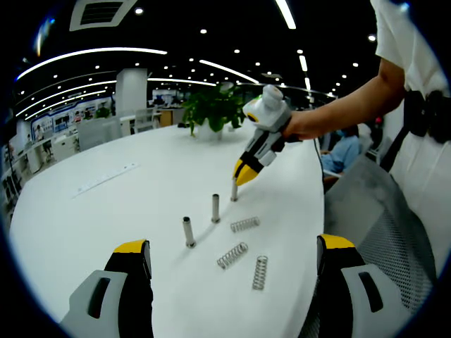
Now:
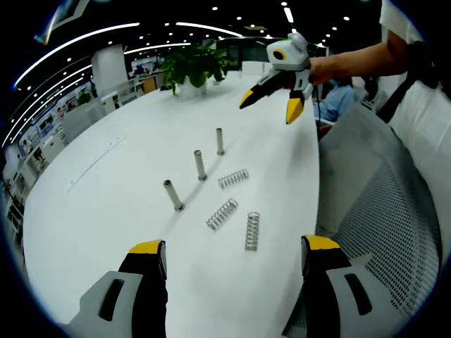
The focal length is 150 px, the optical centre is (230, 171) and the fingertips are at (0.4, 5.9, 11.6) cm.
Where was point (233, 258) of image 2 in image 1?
[241, 296]
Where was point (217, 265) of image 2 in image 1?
[224, 300]
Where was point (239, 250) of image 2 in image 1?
[247, 289]
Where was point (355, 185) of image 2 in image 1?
[358, 232]
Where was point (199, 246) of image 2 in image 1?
[207, 281]
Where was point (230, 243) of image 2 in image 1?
[239, 282]
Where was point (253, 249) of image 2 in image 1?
[260, 288]
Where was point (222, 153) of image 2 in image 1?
[235, 200]
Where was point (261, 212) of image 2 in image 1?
[269, 256]
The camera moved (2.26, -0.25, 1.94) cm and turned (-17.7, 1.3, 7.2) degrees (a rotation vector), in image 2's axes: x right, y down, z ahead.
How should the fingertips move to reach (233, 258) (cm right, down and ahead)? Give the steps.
In image 1: (241, 296)
Lens distortion: too large to triangulate
Depth by eye ≈ 16.6 cm
Right of the camera ≈ 0.3 cm
Down from the camera ≈ 11.0 cm
Offset = (right, down, depth) - fingertips = (0.3, 11.0, 16.6) - (0.4, 5.9, 11.6) = (-0.1, 5.1, 5.0) cm
If I closed now, would that point be between the fingertips? no
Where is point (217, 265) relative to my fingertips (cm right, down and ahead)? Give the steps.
In image 1: (224, 300)
Lens distortion: too large to triangulate
Depth by eye ≈ 16.0 cm
Right of the camera ≈ -1.7 cm
Down from the camera ≈ 11.6 cm
Offset = (right, down, depth) - fingertips = (-1.7, 11.6, 16.0) - (0.4, 5.9, 11.6) = (-2.1, 5.7, 4.4) cm
If I closed now, would that point be between the fingertips? no
